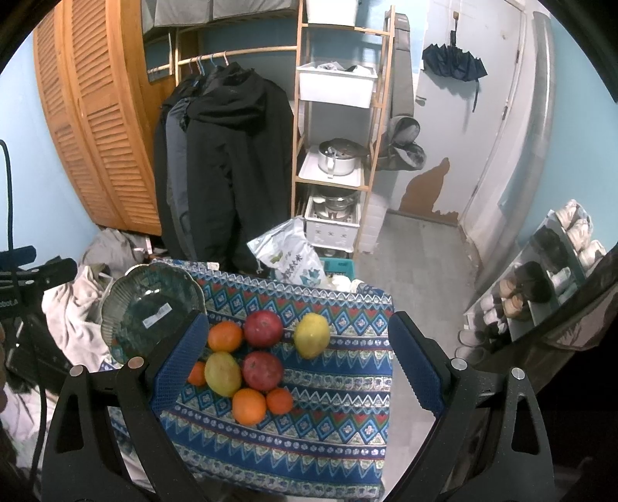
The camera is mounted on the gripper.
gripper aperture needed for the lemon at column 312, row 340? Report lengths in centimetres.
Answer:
6.6
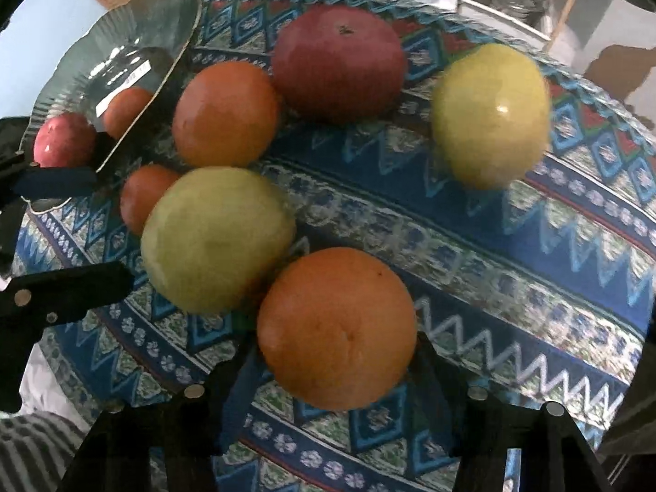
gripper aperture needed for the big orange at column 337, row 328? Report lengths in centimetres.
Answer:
5.8
